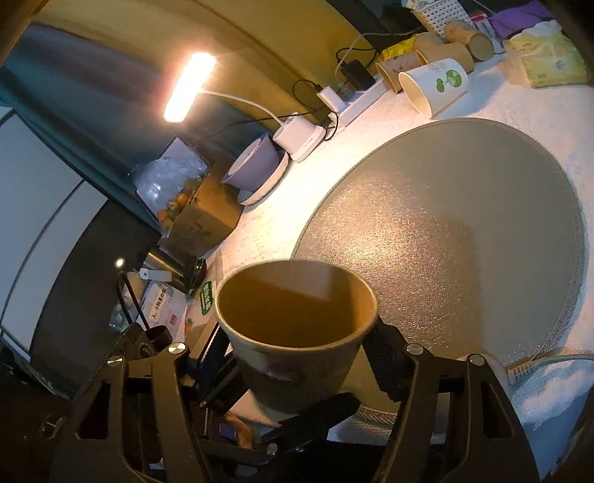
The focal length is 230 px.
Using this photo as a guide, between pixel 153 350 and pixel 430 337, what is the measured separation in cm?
19.9

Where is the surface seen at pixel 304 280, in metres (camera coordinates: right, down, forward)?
(0.006, 0.022, 0.134)

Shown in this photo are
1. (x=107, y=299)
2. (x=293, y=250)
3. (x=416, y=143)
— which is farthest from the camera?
(x=107, y=299)

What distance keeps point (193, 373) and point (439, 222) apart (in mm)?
191

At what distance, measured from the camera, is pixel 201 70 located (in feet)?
0.990

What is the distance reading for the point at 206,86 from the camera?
40.4cm

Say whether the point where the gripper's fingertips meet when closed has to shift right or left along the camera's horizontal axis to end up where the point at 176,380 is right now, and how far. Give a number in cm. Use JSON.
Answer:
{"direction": "left", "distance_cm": 4.0}

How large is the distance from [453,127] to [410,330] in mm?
223

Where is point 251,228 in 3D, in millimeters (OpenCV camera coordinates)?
(-89, -31, 476)

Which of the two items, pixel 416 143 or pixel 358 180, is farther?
pixel 358 180

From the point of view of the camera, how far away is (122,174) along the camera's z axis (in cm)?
58.5

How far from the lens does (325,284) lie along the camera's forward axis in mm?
129

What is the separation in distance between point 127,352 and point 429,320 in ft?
0.663

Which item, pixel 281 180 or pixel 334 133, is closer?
pixel 334 133

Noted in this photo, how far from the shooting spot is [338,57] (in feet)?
1.185

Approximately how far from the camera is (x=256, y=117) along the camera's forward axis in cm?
50.5

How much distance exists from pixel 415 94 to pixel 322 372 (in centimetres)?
32.5

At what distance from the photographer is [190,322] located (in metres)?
0.444

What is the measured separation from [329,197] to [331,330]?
0.718 ft

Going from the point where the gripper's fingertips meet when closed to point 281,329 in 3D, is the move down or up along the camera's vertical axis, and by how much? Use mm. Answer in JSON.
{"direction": "down", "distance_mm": 19}

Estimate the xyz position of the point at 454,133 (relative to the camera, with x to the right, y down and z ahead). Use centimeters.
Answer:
(17.7, -12.0, 18.5)

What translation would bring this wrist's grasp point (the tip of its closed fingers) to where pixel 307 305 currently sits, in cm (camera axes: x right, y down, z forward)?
(0.7, 0.2, 0.8)

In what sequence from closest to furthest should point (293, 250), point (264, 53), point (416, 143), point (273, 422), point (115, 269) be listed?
point (273, 422) → point (416, 143) → point (293, 250) → point (264, 53) → point (115, 269)

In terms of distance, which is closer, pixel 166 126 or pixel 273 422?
pixel 273 422

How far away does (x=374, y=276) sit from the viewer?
185 mm

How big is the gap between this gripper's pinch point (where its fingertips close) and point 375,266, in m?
0.095

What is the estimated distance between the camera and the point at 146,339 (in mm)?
138
